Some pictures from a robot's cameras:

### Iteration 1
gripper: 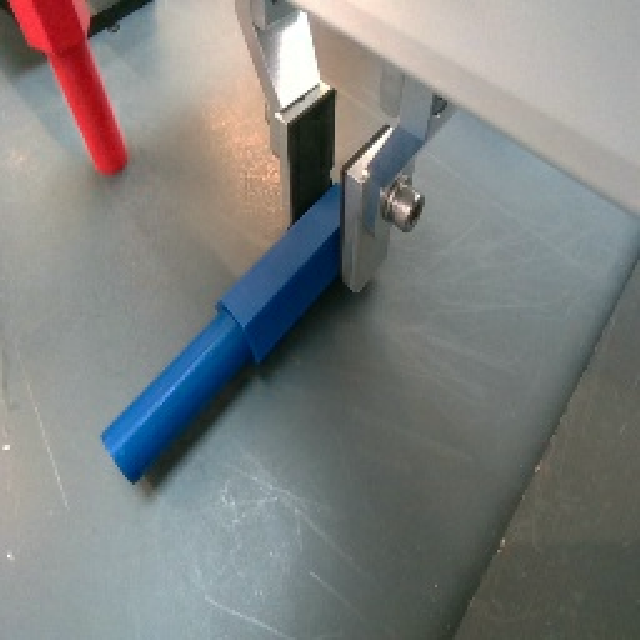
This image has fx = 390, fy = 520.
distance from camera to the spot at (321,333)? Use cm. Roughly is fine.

about 14 cm


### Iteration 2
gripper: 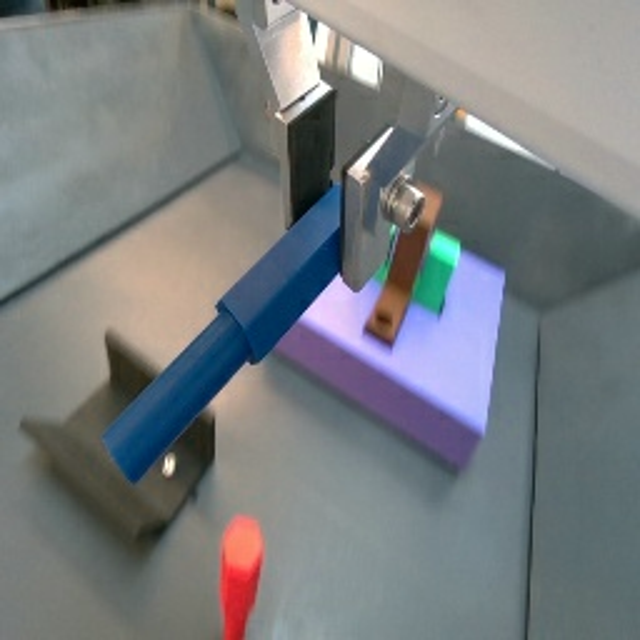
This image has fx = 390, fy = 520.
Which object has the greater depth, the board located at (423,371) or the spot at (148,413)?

the board located at (423,371)

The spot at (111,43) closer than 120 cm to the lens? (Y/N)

Y

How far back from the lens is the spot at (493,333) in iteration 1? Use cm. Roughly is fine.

about 14 cm

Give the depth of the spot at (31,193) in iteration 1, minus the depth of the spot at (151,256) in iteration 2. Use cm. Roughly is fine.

-32 cm

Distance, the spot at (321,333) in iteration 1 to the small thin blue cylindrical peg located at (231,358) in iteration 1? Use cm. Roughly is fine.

about 3 cm

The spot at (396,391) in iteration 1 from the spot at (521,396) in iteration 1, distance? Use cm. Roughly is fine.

about 4 cm

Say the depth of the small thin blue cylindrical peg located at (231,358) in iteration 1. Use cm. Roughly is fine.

about 14 cm

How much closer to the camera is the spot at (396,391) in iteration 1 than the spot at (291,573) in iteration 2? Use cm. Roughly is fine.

17 cm

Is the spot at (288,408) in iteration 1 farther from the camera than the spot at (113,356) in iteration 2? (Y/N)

N

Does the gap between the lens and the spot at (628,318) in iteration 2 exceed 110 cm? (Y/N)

N

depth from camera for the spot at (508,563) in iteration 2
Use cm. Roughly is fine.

about 34 cm

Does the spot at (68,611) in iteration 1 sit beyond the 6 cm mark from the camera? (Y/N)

Y

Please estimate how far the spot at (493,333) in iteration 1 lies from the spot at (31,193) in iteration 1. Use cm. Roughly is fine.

about 20 cm

